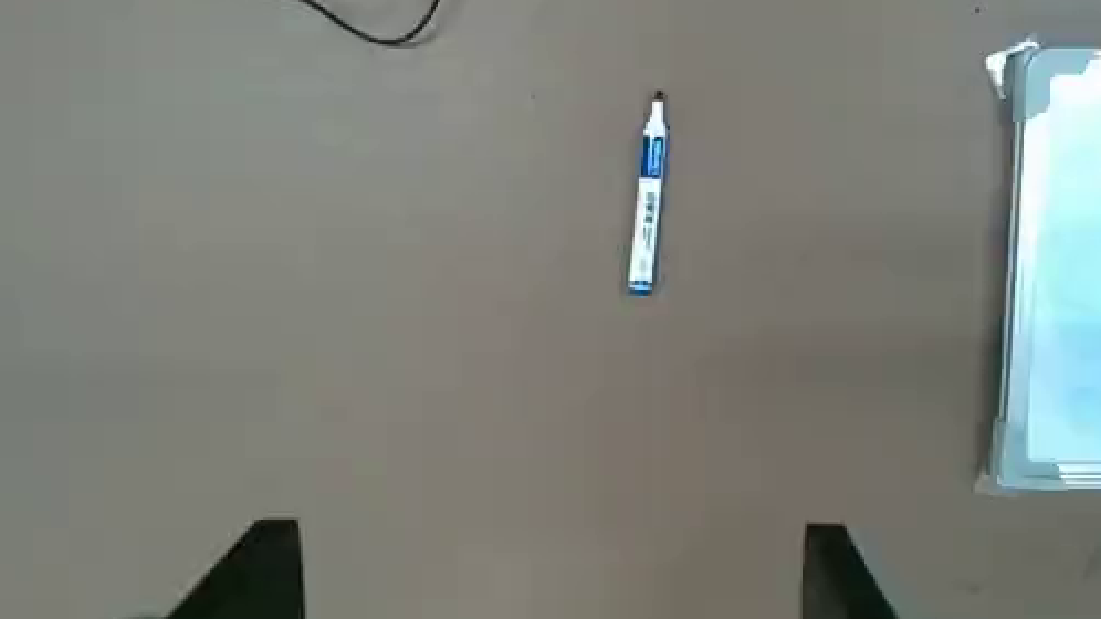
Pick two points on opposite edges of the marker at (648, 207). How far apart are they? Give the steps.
Physical size ≈ 13.8 cm
Endpoints: (639, 295), (660, 91)
Size in the image = √((660 − 639)² + (295 − 91)²) = 205 px
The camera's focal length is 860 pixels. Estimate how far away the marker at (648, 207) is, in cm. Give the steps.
Depth = focal length × physical size / size in the image = 860 × 13.8 / 205 = 57.9 cm
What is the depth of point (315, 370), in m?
0.611
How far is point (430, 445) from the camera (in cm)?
61.2
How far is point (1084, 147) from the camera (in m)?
0.559
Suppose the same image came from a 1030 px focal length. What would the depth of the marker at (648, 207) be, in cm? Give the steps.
Depth = focal length × physical size / size in the image = 1030 × 13.8 / 205 = 69.3 cm
